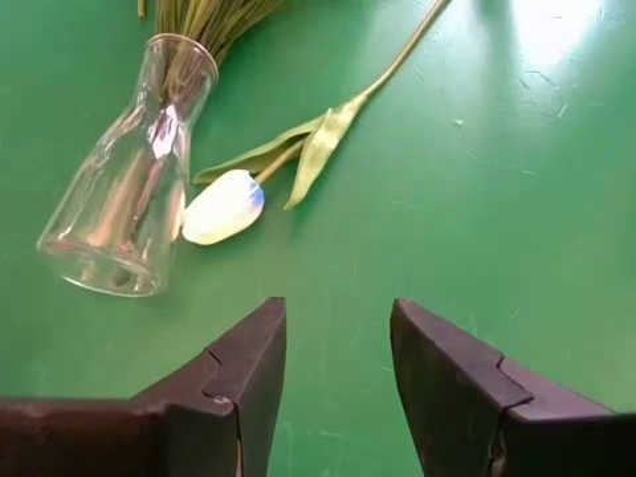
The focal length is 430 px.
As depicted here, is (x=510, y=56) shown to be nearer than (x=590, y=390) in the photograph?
No

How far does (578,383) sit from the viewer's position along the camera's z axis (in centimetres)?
23.3

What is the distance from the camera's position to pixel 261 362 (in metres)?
0.07

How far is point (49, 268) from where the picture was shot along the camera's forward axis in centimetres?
22.0

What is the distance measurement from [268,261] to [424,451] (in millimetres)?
165

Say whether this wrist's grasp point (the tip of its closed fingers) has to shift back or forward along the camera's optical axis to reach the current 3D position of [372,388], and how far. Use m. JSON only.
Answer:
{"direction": "forward", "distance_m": 0.107}

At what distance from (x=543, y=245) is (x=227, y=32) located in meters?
0.24

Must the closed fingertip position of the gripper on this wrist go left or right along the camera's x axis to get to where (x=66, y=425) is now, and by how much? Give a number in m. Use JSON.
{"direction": "left", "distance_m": 0.023}

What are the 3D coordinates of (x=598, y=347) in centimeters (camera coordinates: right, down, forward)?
(15.3, 6.0, 24.3)

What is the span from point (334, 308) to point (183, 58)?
0.16m

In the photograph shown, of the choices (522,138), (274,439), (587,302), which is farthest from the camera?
(522,138)

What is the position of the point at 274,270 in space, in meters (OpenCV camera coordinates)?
(-0.024, 0.018, 0.237)

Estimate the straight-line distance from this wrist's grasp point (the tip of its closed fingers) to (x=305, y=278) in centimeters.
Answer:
12.8

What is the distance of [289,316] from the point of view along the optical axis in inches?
8.94

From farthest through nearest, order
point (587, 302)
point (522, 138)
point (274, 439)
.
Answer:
point (522, 138) > point (587, 302) > point (274, 439)

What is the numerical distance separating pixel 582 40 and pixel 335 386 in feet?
1.14

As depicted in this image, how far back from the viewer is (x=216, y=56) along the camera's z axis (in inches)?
11.13

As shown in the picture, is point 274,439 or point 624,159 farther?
point 624,159

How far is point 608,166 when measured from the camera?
305 mm

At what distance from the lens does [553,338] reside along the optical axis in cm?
24.2

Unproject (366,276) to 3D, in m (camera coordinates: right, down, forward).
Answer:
(0.026, 0.021, 0.243)

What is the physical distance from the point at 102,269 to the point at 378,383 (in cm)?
15.1

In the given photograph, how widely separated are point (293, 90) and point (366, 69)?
0.06 m

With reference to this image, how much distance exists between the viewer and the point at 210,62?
0.24 m

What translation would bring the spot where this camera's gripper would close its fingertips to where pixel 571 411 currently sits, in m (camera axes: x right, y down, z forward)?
(0.030, 0.002, -0.052)

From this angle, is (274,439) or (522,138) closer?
(274,439)

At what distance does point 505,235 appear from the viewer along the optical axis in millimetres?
268
